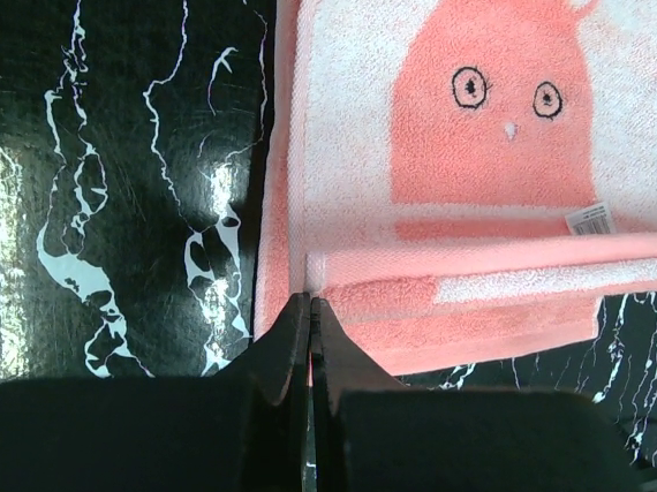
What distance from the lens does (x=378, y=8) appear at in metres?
0.19

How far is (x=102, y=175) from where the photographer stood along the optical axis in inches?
6.71

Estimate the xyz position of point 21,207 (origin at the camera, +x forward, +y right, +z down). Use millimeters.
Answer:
(162, -113, -14)

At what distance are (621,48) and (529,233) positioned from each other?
12.0 centimetres

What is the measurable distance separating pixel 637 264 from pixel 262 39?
202 mm

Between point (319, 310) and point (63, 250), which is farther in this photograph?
point (63, 250)

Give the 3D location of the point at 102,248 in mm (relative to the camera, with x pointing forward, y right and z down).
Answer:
(176, -90, 1)

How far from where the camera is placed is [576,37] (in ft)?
0.78

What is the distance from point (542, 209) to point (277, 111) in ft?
0.48

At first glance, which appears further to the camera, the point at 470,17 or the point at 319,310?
the point at 470,17

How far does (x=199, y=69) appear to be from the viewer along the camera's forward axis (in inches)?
6.96

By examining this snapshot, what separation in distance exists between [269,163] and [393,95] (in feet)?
0.21

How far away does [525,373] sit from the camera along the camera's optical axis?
297mm

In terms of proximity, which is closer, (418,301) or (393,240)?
(418,301)

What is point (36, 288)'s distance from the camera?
169 millimetres

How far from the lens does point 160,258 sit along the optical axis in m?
0.19

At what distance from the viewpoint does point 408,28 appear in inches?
7.93

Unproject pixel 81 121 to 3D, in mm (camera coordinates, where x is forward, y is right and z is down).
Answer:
(164, -92, -46)

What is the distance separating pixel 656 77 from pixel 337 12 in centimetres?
19.6

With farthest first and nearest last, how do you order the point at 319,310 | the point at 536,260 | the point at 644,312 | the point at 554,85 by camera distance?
the point at 644,312 → the point at 554,85 → the point at 536,260 → the point at 319,310

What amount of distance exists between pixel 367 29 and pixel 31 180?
147 millimetres

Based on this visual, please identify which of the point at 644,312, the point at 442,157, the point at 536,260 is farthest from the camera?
the point at 644,312

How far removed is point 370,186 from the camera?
20.1cm
